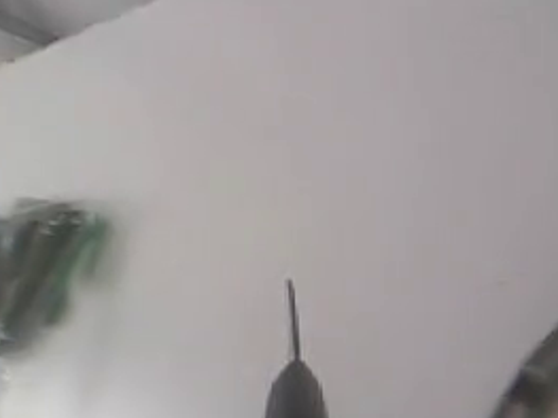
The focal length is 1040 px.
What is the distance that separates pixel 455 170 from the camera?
0.615 meters

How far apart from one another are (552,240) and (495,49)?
0.484ft

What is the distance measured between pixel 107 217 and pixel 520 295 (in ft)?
1.416

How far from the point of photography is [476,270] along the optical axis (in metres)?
0.569

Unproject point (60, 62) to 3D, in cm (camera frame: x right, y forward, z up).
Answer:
(-22.3, 108.2, 14.9)

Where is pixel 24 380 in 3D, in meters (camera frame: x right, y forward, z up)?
(-0.209, 0.853, -0.141)

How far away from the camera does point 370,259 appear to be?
2.068ft

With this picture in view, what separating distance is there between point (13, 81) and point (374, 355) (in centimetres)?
68.7

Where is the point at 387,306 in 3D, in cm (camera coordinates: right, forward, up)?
(6.3, 60.3, -5.7)

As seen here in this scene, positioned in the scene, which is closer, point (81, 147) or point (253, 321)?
point (253, 321)

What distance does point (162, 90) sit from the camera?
90.6cm

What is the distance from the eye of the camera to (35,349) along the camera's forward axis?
0.864m

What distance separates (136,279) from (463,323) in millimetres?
321

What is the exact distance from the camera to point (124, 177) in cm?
88.6

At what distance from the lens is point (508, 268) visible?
0.555m

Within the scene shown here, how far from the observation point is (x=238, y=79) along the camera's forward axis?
82.7 centimetres

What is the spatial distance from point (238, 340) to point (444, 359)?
0.565 feet

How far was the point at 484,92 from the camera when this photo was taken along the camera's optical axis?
62.8cm

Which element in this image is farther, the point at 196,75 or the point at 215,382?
the point at 196,75

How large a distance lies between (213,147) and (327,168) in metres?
0.141
